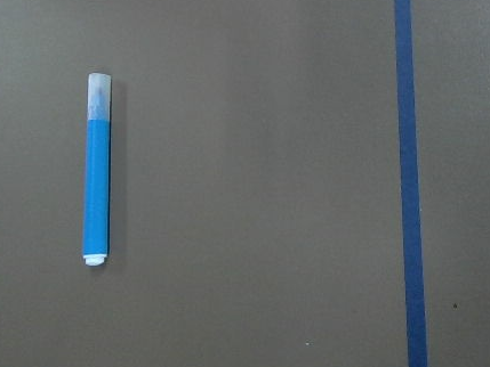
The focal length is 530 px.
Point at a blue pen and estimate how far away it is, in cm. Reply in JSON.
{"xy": [98, 82], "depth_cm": 38.2}
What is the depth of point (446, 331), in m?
0.28
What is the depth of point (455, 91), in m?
0.31
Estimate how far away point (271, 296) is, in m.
0.31
